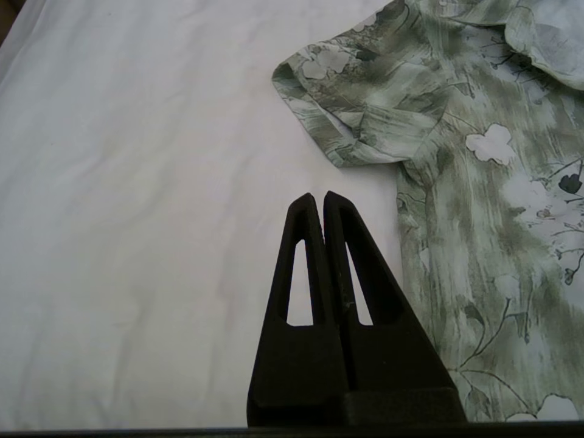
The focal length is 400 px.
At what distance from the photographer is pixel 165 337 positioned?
0.27 metres

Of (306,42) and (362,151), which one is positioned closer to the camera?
(362,151)

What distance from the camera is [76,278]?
0.29 metres

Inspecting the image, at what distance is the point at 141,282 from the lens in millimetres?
290

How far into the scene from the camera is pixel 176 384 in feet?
0.85

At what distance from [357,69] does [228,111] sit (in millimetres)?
131

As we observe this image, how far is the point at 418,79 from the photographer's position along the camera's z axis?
378mm

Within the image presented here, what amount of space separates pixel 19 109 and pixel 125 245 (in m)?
0.21

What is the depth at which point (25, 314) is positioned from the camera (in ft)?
0.92

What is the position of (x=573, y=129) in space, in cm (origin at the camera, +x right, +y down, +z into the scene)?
(24.7, -7.8, 34.4)

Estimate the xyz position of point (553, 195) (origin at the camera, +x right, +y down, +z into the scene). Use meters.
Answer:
(0.200, -0.018, 0.300)

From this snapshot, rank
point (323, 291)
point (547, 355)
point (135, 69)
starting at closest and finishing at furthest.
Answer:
point (323, 291), point (547, 355), point (135, 69)

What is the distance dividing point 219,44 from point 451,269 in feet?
1.07

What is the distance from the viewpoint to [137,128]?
0.36 metres

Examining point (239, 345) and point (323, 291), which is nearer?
point (323, 291)

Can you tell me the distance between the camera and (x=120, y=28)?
1.445 feet

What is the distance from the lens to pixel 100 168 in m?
0.34

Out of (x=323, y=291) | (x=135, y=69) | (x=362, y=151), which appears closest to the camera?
(x=323, y=291)

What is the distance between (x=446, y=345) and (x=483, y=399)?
0.04 m

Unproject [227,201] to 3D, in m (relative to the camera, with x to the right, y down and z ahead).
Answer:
(-0.053, -0.014, 0.321)

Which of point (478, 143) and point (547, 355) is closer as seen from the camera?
point (547, 355)

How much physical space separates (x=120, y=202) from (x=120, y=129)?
3.28 inches

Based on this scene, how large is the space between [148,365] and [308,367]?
0.740 ft
